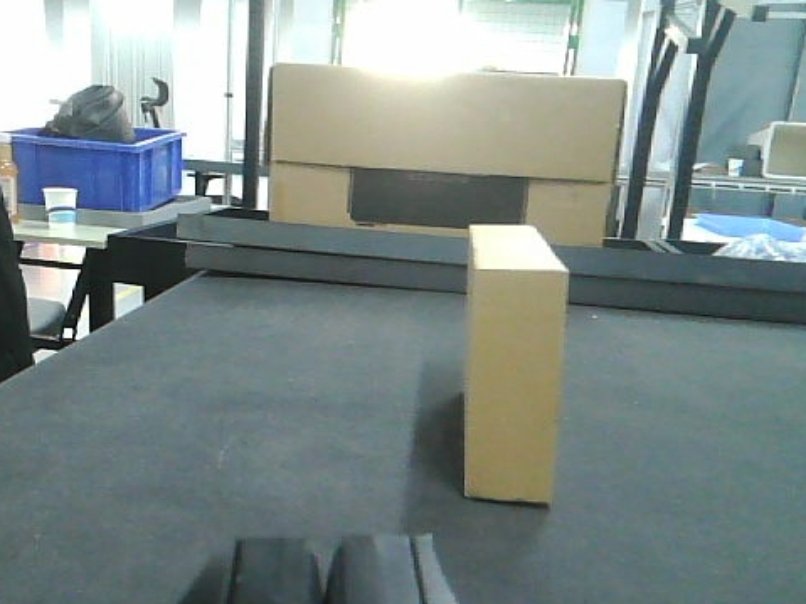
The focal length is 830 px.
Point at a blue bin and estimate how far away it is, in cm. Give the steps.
Pixel: (135, 175)
Endpoints: (95, 142), (95, 207)
Span in the image = 207 - 142 = 65 px
True span ≈ 14.3 cm
Distance = focal length * true span / span in the image = 830 * 14.3 / 65 = 182.6 cm
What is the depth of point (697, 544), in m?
0.499
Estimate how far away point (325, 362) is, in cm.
80.7
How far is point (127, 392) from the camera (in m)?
0.698
